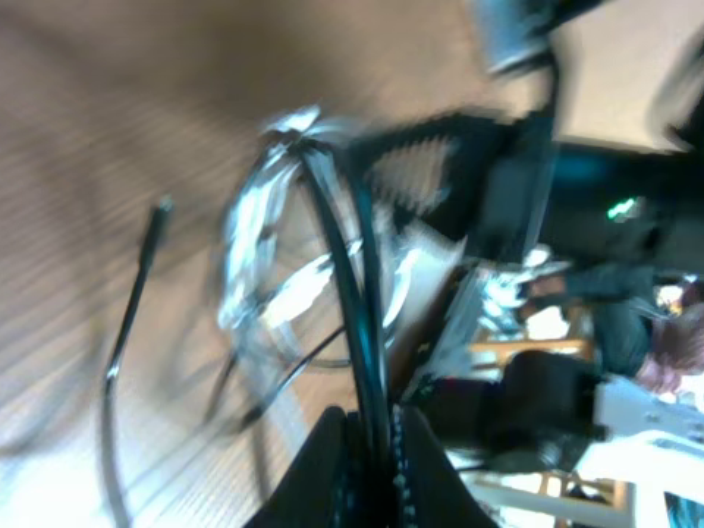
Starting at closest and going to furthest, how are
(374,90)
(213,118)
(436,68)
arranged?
(213,118), (374,90), (436,68)

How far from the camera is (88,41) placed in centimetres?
24.9

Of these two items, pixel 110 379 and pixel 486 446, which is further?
pixel 486 446

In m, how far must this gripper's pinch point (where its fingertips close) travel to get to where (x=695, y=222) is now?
0.17

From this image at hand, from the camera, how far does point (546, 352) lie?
37.0 centimetres

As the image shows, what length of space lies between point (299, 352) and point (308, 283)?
0.171 ft

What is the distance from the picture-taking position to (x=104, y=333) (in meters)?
0.24

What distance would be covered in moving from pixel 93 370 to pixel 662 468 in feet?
1.17

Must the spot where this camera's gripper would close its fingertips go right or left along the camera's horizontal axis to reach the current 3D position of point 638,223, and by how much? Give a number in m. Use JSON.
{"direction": "right", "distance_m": 0.116}

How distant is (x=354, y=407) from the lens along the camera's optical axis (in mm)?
394

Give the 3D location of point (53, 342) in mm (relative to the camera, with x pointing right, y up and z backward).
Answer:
(-137, -36, -224)

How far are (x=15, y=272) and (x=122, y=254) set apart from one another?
0.159 feet

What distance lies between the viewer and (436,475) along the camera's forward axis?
0.216ft

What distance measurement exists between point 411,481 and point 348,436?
20mm

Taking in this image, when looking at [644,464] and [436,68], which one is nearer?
[644,464]

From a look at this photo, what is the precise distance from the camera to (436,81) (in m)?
0.58

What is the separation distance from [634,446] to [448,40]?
52.9 centimetres

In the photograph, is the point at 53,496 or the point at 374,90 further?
the point at 374,90

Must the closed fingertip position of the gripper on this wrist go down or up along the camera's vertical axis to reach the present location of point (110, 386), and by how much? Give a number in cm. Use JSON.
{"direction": "down", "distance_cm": 2.7}

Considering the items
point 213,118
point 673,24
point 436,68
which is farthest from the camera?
point 673,24

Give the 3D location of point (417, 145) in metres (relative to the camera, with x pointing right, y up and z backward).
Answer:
(0.030, 0.054, -0.216)

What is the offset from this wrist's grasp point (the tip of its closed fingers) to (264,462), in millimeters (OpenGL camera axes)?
(-61, -97, -221)

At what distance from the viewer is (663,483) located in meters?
0.32

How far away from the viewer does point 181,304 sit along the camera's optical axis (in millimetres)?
278

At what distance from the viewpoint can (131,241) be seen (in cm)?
25.8

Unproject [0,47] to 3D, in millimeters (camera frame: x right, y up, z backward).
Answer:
(-157, 97, -218)

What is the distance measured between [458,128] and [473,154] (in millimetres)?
13
